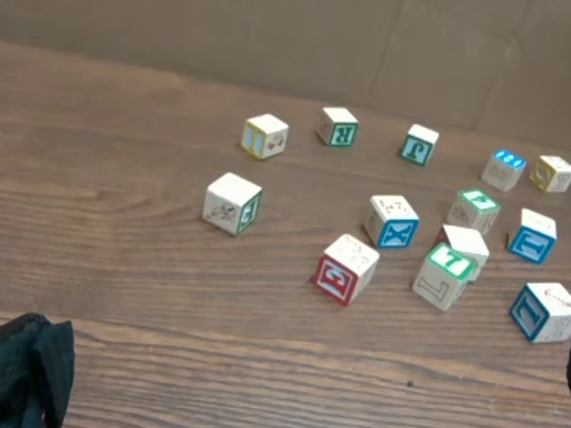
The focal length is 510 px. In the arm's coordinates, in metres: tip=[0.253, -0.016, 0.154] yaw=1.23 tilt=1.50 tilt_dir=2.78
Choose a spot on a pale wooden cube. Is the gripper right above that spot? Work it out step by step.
Pale wooden cube: pixel (265, 131)
Going straight down, the gripper lands: below the picture
Offset right in the picture ≈ -0.003 m
Offset up in the picture ≈ 0.346 m
Picture right, in the arm's axes = (cos(yaw), sin(yaw)) = (cos(1.23), sin(1.23)) = (0.334, 0.942)
Picture up, in the arm's axes = (-sin(yaw), cos(yaw)) = (-0.942, 0.334)
Move = offset right × picture right + offset up × picture up = -0.003 × (0.334, 0.942) + 0.346 × (-0.942, 0.334) = (-0.327, 0.113) m
Target = tip + move = (0.253, -0.016) + (-0.327, 0.113) = (-0.074, 0.097) m
Distance to move = √((-0.327)² + 0.113²) = 0.346 m
Lined up (within 0.02 m)? 0.346 ≥ 0.02, so no
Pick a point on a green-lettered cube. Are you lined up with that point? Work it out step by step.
Green-lettered cube: pixel (473, 212)
Going straight down, the gripper lands: below the picture
Offset right in the picture ≈ 0.184 m
Offset up in the picture ≈ 0.288 m
Picture right, in the arm's axes = (cos(yaw), sin(yaw)) = (cos(1.23), sin(1.23)) = (0.334, 0.942)
Picture up, in the arm's axes = (-sin(yaw), cos(yaw)) = (-0.942, 0.334)
Move = offset right × picture right + offset up × picture up = 0.184 × (0.334, 0.942) + 0.288 × (-0.942, 0.334) = (-0.210, 0.270) m
Target = tip + move = (0.253, -0.016) + (-0.210, 0.270) = (0.043, 0.254) m
Distance to move = √((-0.210)² + 0.270²) = 0.342 m
Lined up (within 0.02 m)? 0.342 ≥ 0.02, so no
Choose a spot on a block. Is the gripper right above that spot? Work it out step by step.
Block: pixel (545, 312)
Going straight down, the gripper lands: below the picture
Offset right in the picture ≈ 0.201 m
Offset up in the picture ≈ 0.177 m
Picture right, in the arm's axes = (cos(yaw), sin(yaw)) = (cos(1.23), sin(1.23)) = (0.334, 0.942)
Picture up, in the arm's axes = (-sin(yaw), cos(yaw)) = (-0.942, 0.334)
Move = offset right × picture right + offset up × picture up = 0.201 × (0.334, 0.942) + 0.177 × (-0.942, 0.334) = (-0.100, 0.248) m
Target = tip + move = (0.253, -0.016) + (-0.100, 0.248) = (0.153, 0.232) m
Distance to move = √((-0.100)² + 0.248²) = 0.267 m
Lined up (within 0.02 m)? 0.267 ≥ 0.02, so no
